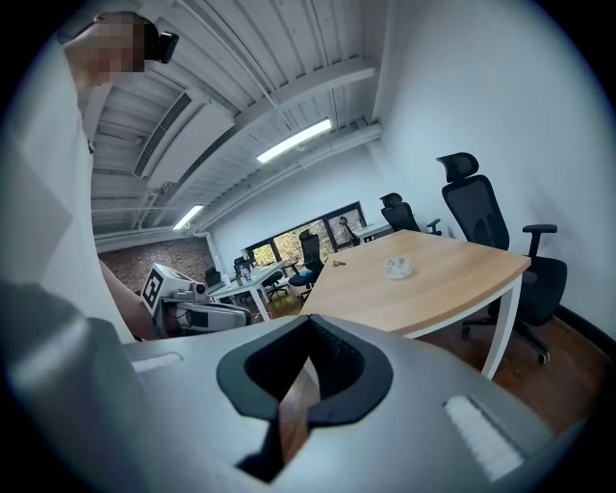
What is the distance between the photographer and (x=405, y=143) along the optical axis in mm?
1593

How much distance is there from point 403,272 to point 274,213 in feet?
11.41

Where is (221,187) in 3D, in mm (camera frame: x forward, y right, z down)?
(3116, -2148, -1427)

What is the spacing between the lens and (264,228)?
3.76 metres

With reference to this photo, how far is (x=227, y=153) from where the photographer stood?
7.011ft

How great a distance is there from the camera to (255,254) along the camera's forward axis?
4137mm

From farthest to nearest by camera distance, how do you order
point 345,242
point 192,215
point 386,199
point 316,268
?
point 345,242 > point 192,215 > point 316,268 > point 386,199

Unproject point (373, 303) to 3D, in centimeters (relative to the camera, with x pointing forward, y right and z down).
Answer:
(42.1, 20.2, 18.3)

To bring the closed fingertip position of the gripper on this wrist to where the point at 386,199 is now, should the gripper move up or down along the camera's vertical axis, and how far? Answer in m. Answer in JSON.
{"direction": "up", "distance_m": 0.612}

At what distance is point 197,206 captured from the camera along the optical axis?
2342mm

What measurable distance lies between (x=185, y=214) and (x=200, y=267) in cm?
192.9

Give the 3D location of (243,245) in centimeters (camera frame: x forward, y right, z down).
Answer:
(399.2, -192.5, -1.7)

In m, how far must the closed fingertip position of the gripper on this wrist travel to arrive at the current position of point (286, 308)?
2.45

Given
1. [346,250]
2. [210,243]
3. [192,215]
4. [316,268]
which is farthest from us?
[210,243]

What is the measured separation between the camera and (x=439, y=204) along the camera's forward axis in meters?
1.48

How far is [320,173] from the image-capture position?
3.15m

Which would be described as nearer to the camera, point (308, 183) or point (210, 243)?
point (308, 183)

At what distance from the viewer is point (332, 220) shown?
3490mm

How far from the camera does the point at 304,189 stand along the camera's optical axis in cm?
331.3

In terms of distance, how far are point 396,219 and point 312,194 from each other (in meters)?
2.11

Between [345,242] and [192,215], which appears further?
[345,242]

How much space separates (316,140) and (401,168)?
1846mm

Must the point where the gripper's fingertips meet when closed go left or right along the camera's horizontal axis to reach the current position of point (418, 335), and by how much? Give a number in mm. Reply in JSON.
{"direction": "right", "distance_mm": 270}

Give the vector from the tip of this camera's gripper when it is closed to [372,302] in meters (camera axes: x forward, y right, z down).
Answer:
(0.324, 0.206, 0.131)

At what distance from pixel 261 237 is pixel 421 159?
3.74 meters

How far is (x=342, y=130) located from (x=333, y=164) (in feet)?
2.48
